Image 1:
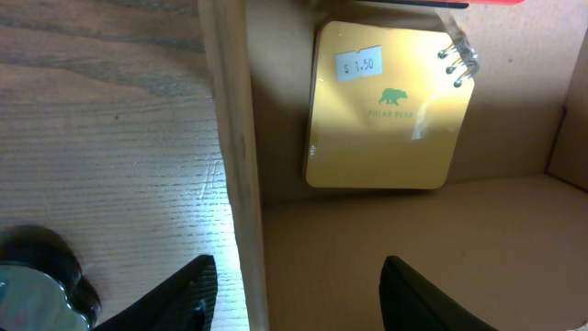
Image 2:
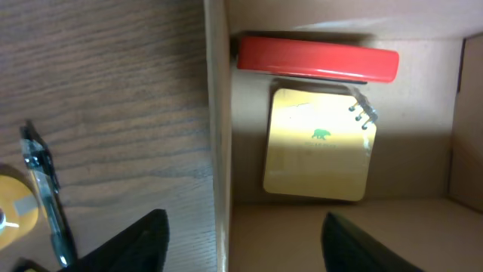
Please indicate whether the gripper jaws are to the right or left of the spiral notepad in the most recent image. left
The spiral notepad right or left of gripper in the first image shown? right
